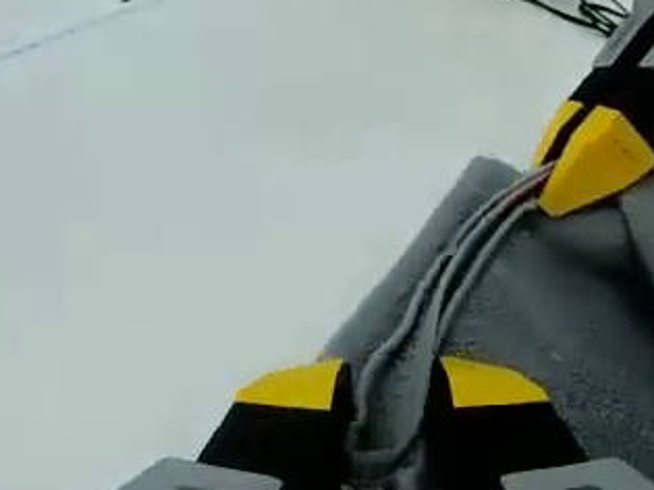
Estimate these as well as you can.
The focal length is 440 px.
Pixel 52,314 — depth?
A) 96.6 cm
B) 15.7 cm
C) 52.7 cm
D) 28.8 cm
Answer:
B)
Camera-to-pixel 505,327 range?
A) 13.4 cm
B) 64.3 cm
C) 6.1 cm
D) 29.3 cm
Answer:
A)
camera to pixel 528,198 distance pls
A) 29.3 cm
B) 4.7 cm
C) 15.9 cm
D) 8.6 cm
Answer:
C)
